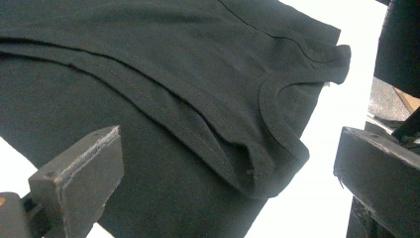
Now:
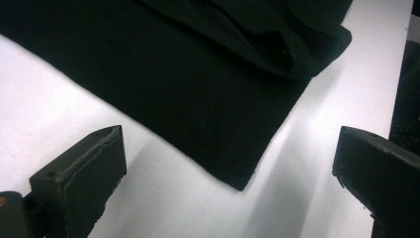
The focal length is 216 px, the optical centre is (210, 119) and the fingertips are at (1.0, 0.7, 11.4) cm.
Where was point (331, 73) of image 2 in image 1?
[290, 189]
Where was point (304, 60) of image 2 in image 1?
[265, 181]
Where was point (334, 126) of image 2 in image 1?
out of view
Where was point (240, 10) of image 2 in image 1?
[216, 113]
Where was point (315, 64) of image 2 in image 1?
[275, 186]
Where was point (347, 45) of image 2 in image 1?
[304, 163]
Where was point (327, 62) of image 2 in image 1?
[285, 184]
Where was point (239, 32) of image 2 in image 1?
[212, 137]
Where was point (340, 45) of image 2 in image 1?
[298, 165]
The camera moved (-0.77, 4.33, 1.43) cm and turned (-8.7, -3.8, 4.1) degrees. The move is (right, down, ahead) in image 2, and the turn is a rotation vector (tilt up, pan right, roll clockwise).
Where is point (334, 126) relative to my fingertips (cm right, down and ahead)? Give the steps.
Same point in image 1: out of view, so can't triangulate
Estimated depth ≈ 12.7 cm
Right of the camera = (x − centre x) × depth / focal length = (334 − 210) × 12.7 / 216 = 7.3 cm
Down from the camera = (y − centre y) × depth / focal length = (126 − 119) × 12.7 / 216 = 0.4 cm
Offset = (right, down, depth) − fingertips = (7.3, 0.4, 12.7) − (1.0, 0.7, 11.4) = (6.3, -0.3, 1.3) cm
Would the fingertips close on that exact spot? no
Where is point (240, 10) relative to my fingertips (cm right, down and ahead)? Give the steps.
Same point in image 1: (216, 113)
Lens distortion: small
With the camera's turn undone = (216, 113) rotated by (8.7, 3.8, -4.1) degrees = (229, 79)
Disparity in y = 79 − 10 = 69 px
Pixels from centre = 79 − 119 = -40 px
Depth = (focal length × move down − pixels from centre × move ahead) / disparity = (216 × 4.33 − (-40) × 1.43) / 69 = (935.28 − (-57.2)) / 69 = 992.48 / 69 = 14.4 cm
Right of the camera = (x − centre x) × depth / focal length = (240 − 210) × 14.4 / 216 = 2.0 cm
Down from the camera = (y − centre y) × depth / focal length = (10 − 119) × 14.4 / 216 = -7.3 cm
Offset = (right, down, depth) − fingertips = (2.0, -7.3, 14.4) − (1.0, 0.7, 11.4) = (1.0, -8.0, 3.0) cm
Would the fingertips close on that exact spot? no
